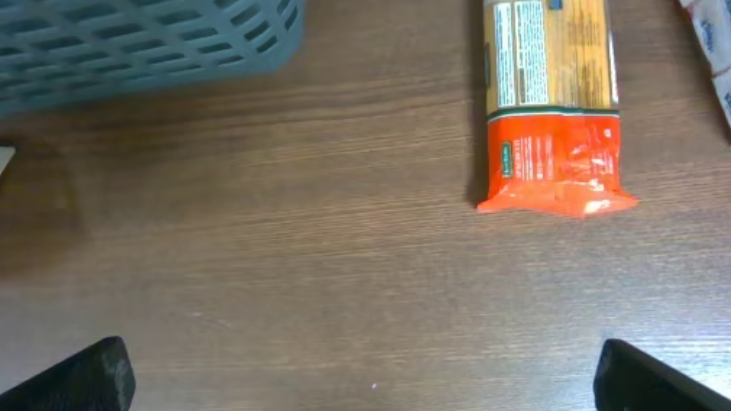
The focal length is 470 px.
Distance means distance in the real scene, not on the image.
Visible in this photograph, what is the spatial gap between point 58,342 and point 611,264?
16.34 inches

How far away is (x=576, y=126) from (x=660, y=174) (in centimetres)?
7.7

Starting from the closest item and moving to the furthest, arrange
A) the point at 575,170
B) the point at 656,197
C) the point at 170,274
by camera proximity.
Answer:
the point at 575,170 < the point at 656,197 < the point at 170,274

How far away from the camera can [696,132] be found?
1.063 feet

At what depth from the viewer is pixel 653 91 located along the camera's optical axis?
0.331 meters

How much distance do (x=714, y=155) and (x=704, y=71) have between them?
6.1 cm

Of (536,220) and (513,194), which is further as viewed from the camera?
(536,220)

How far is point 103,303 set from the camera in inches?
14.38

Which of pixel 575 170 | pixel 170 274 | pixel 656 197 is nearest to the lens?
pixel 575 170

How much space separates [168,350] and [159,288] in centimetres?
4.7

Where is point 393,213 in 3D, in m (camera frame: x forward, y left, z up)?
(0.345, -0.020, -0.006)

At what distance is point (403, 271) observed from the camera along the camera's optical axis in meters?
0.339

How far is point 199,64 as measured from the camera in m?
0.314

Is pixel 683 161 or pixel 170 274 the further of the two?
pixel 170 274

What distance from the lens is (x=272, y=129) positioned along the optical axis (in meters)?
0.364

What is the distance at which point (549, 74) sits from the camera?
1.018 feet

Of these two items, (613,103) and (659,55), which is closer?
(613,103)

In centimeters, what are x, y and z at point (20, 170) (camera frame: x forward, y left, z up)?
(38.8, 28.8, 3.0)

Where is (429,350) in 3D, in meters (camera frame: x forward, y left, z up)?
(0.330, -0.044, -0.101)

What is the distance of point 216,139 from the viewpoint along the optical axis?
369mm

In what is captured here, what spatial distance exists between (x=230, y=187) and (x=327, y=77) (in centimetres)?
11.4

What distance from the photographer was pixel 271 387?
13.44 inches

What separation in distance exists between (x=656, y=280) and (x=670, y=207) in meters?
0.051
